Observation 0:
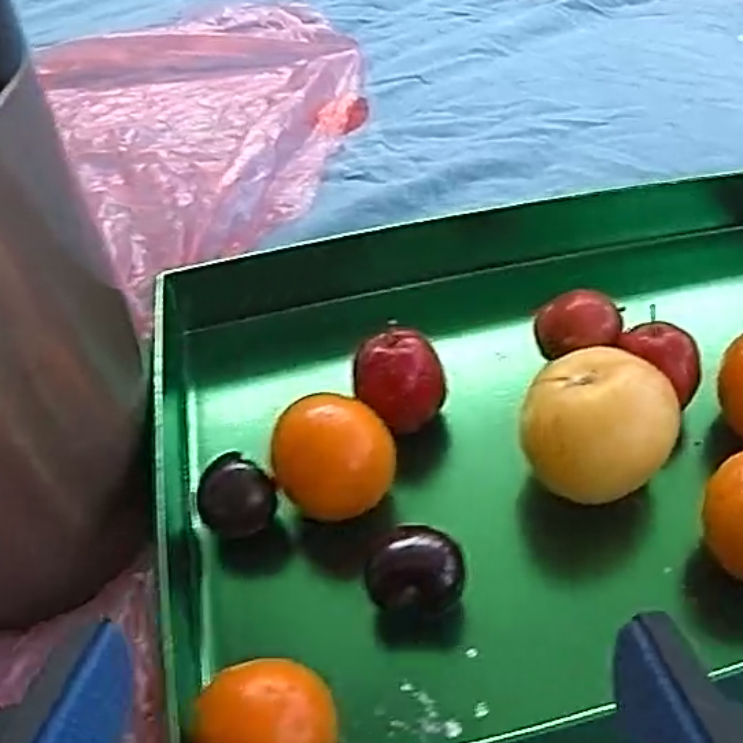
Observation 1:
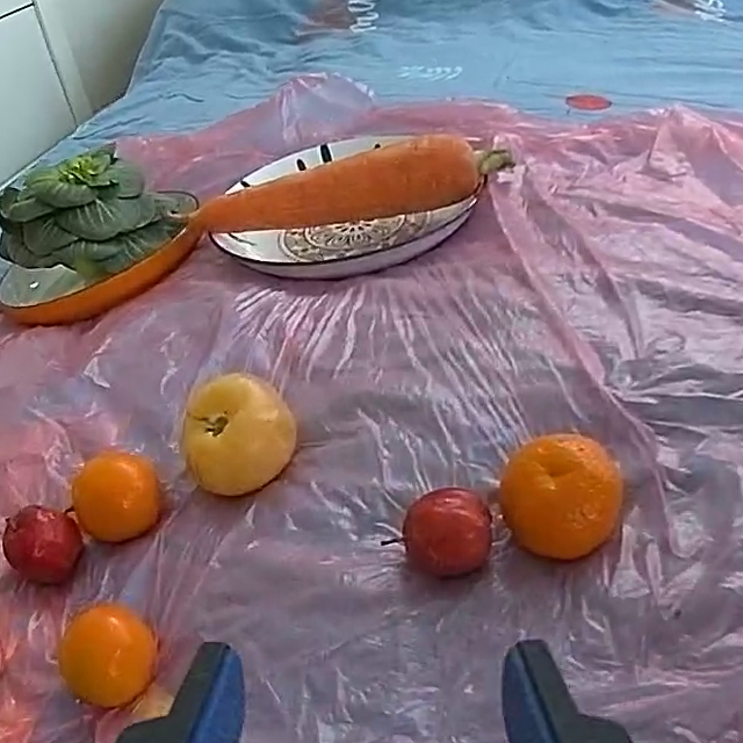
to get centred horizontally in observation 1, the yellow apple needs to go right.
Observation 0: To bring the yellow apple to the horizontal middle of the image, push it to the left.
